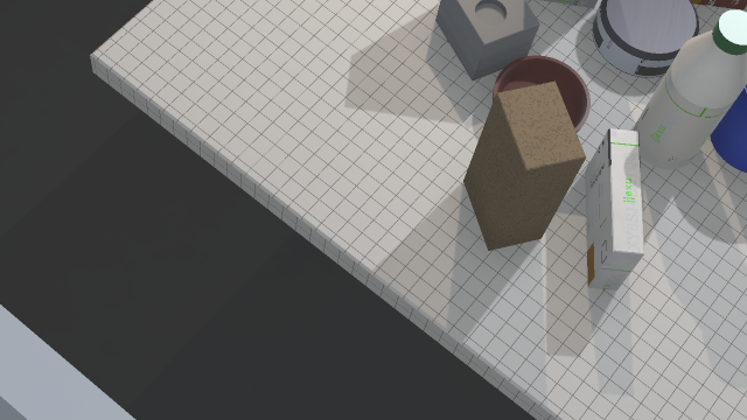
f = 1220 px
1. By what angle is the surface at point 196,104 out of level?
About 0 deg
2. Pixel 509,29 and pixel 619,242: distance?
About 20 centimetres
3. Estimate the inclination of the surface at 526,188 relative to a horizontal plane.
About 90 deg
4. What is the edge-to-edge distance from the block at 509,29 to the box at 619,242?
About 11 centimetres
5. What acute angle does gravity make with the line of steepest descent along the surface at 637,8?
About 90 deg
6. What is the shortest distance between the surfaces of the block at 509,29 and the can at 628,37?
About 6 centimetres
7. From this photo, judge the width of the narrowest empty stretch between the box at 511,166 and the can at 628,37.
About 14 centimetres
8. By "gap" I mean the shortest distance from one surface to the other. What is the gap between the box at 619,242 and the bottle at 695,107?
About 3 centimetres
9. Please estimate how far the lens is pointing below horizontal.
About 63 deg
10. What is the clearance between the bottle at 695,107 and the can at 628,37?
About 3 centimetres
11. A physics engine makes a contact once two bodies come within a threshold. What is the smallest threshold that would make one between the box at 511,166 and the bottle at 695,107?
About 11 centimetres
